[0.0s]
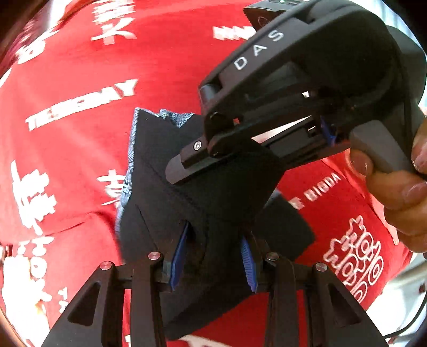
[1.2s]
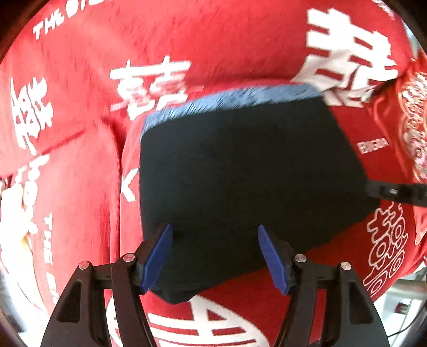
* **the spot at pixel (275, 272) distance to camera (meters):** 0.07
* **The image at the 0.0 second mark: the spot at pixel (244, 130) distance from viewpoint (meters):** 0.06
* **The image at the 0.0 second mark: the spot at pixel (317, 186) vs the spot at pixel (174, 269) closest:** spot at pixel (174, 269)
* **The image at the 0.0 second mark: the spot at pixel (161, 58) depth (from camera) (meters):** 0.25
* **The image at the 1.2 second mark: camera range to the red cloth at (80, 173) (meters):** 0.25
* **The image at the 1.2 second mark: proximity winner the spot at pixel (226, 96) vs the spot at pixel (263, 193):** spot at pixel (263, 193)
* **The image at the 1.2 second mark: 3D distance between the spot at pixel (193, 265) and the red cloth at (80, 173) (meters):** 0.29
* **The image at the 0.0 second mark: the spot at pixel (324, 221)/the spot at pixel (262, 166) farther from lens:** spot at pixel (324, 221)
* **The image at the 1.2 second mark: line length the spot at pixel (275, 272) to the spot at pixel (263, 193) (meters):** 0.08
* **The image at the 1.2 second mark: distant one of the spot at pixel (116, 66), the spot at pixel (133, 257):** spot at pixel (116, 66)
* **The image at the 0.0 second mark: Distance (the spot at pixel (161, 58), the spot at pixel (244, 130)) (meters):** 0.32
